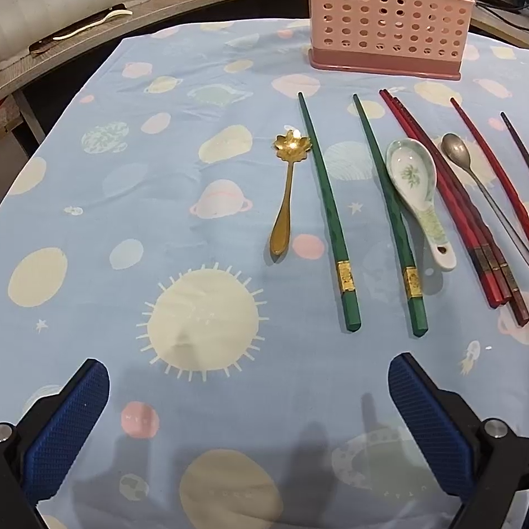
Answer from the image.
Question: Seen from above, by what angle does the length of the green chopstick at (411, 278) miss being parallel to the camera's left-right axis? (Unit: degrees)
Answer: 85

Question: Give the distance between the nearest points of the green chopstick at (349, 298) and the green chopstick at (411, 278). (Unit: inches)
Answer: 1.0

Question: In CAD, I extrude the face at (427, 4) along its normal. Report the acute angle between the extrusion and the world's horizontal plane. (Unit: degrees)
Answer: 5

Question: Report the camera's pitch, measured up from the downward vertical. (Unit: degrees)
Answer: 34

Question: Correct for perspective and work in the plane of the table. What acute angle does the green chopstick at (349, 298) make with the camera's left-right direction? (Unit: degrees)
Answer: 87

